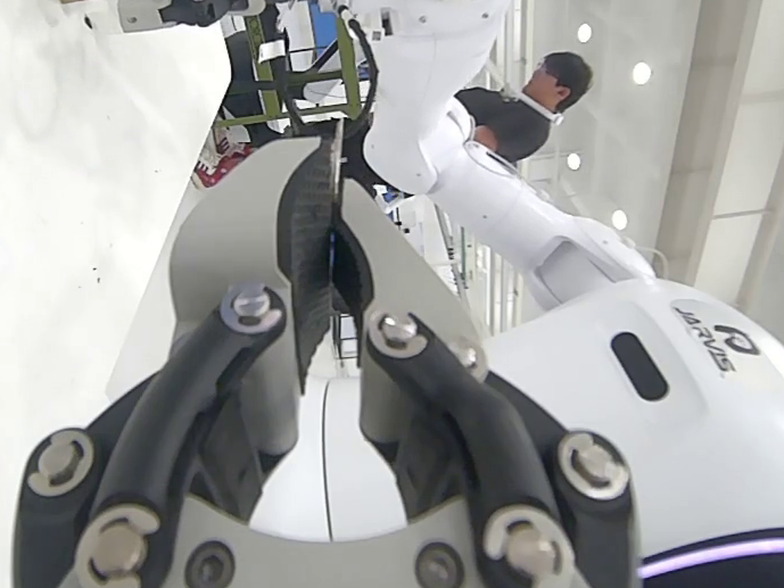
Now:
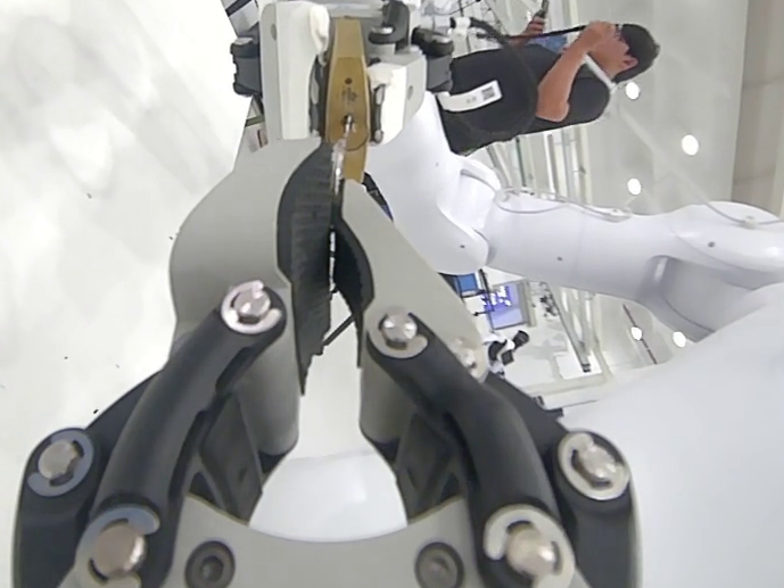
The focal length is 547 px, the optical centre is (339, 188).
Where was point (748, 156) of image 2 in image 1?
[669, 237]
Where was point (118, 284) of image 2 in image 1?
[113, 186]
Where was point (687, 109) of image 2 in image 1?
[620, 186]
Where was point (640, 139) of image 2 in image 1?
[576, 204]
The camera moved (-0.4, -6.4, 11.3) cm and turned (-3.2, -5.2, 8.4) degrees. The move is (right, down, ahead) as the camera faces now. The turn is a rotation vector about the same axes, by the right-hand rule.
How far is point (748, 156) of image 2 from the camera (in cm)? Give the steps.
Same point in image 1: (669, 237)
Lens distortion: too large to triangulate
Depth by eye: about 416.0 cm
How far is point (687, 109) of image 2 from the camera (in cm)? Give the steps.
Same point in image 1: (620, 186)
Lens distortion: too large to triangulate
Depth by eye: about 458.0 cm
